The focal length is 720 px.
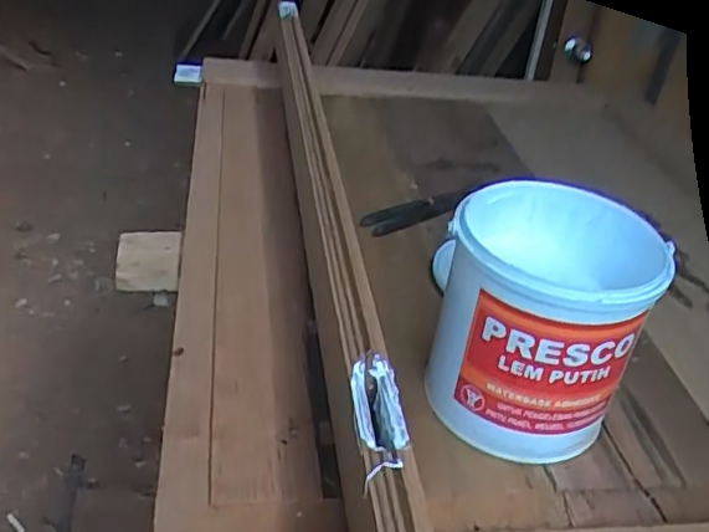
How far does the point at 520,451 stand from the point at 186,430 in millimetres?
299

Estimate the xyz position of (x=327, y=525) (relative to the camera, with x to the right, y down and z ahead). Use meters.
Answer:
(-0.021, 0.203, 0.567)

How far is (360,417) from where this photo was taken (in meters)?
0.541

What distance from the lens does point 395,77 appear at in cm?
155.3

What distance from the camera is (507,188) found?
69.3 centimetres

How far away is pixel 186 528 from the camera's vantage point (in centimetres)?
55.8

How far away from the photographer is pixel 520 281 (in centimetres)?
58.8

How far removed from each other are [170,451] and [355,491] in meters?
0.163

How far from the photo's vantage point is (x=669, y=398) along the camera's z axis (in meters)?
0.751

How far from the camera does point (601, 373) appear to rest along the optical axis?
61.6cm

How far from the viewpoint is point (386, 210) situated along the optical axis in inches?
40.39

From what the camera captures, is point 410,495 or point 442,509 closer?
point 410,495

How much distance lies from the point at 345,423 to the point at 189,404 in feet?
0.475

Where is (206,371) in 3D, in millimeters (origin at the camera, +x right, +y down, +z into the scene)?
(-146, 104, 714)

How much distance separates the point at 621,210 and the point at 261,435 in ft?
1.302

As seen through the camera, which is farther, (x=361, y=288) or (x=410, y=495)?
(x=361, y=288)

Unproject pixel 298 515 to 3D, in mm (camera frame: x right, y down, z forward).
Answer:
(-45, 199, 578)

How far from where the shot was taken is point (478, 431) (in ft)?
2.153

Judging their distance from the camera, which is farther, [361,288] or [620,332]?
[361,288]

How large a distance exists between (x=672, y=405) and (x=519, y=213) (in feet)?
0.837

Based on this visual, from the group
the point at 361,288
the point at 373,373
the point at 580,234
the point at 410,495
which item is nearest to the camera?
the point at 410,495

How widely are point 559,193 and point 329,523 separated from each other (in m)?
0.372

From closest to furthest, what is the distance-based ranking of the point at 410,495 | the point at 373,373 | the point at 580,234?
the point at 410,495
the point at 373,373
the point at 580,234
